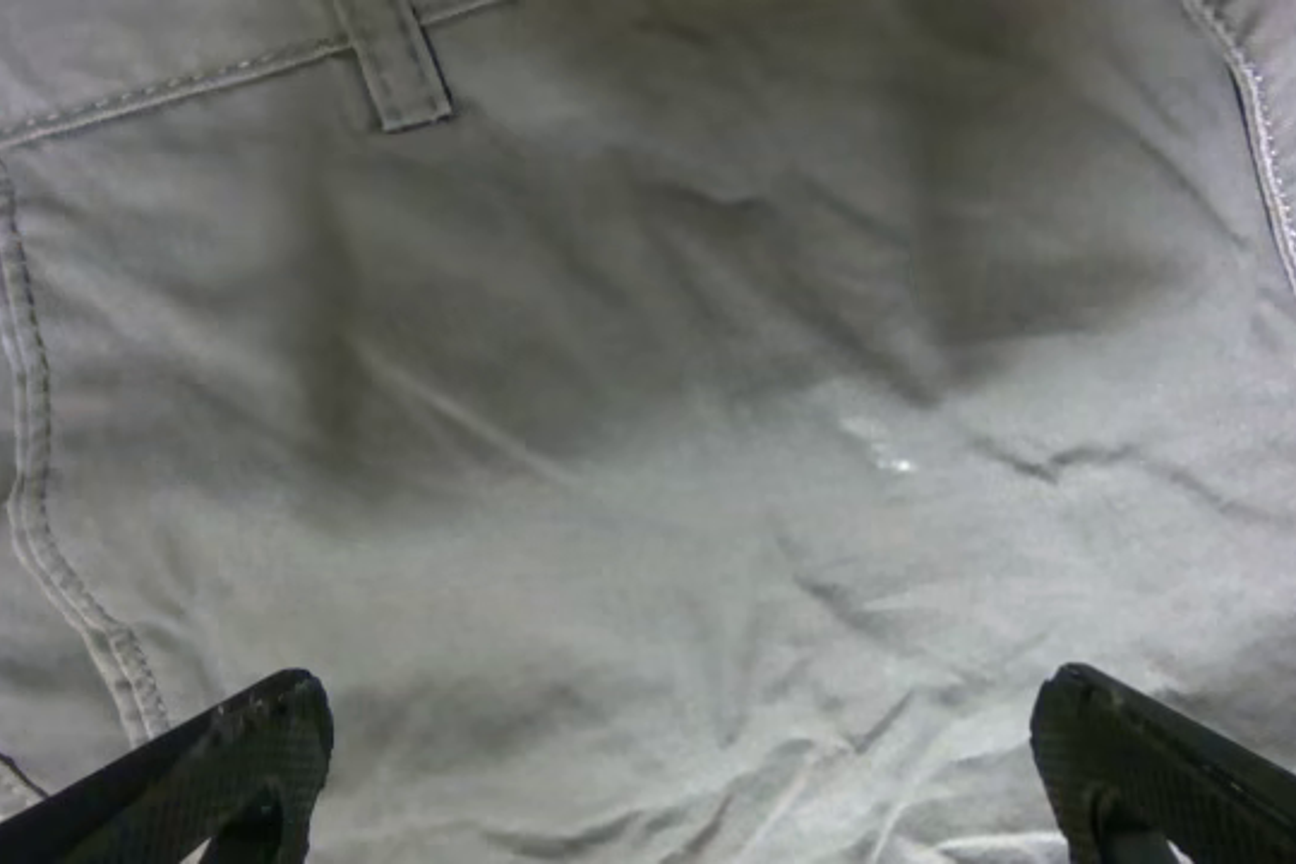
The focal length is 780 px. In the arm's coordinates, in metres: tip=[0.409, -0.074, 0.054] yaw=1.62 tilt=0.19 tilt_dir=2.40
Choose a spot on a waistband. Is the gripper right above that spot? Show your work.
Waistband: pixel (32, 68)
Going straight down, the gripper lands at: (640, 503)
Error right in the image ≈ -0.091 m
Error up in the image ≈ 0.077 m
Image right, in the arm's axes = (cos(yaw), sin(yaw)) = (cos(1.62), sin(1.62)) = (-0.049, 0.999)
Image up, in the arm's axes = (-sin(yaw), cos(yaw)) = (-0.999, -0.049)
Move = error right × image right + error up × image up = -0.091 × (-0.049, 0.999) + 0.077 × (-0.999, -0.049) = (-0.072, -0.095) m
Goal = tip + move = (0.409, -0.074) + (-0.072, -0.095) = (0.337, -0.169) m
Length of the move = √((-0.072)² + (-0.095)²) = 0.119 m
Lined up (within 0.02 m)? 0.119 ≥ 0.02, so no
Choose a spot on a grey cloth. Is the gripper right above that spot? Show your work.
Grey cloth: pixel (670, 380)
Going straight down, the gripper lands at: (640, 503)
Error right in the image ≈ 0.006 m
Error up in the image ≈ 0.025 m
Image right, in the arm's axes = (cos(yaw), sin(yaw)) = (cos(1.62), sin(1.62)) = (-0.049, 0.999)
Image up, in the arm's axes = (-sin(yaw), cos(yaw)) = (-0.999, -0.049)
Move = error right × image right + error up × image up = 0.006 × (-0.049, 0.999) + 0.025 × (-0.999, -0.049) = (-0.025, 0.005) m
Goal = tip + move = (0.409, -0.074) + (-0.025, 0.005) = (0.384, -0.069) m
Length of the move = √((-0.025)² + 0.005²) = 0.025 m
Lined up (within 0.02 m)? 0.025 ≥ 0.02, so no
